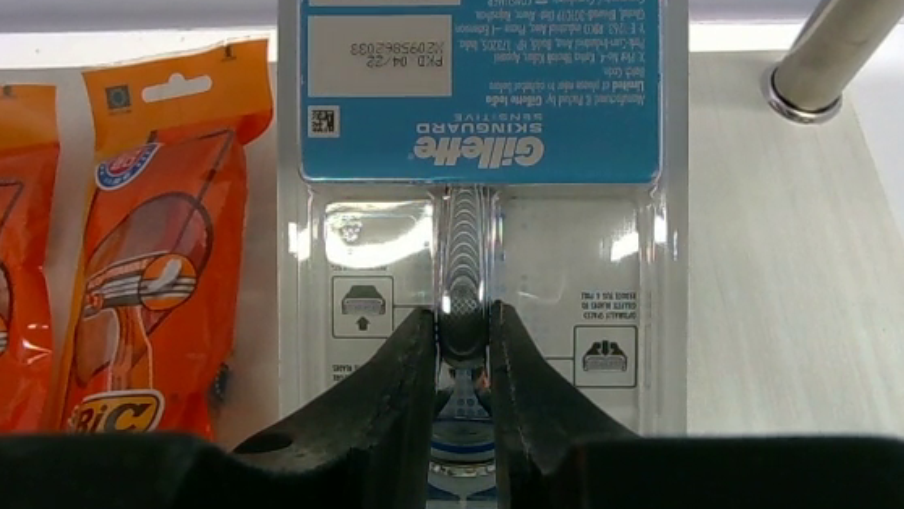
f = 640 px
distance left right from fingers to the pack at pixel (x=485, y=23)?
right 0.005 meters

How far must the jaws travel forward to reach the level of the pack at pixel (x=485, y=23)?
roughly 0.048 meters

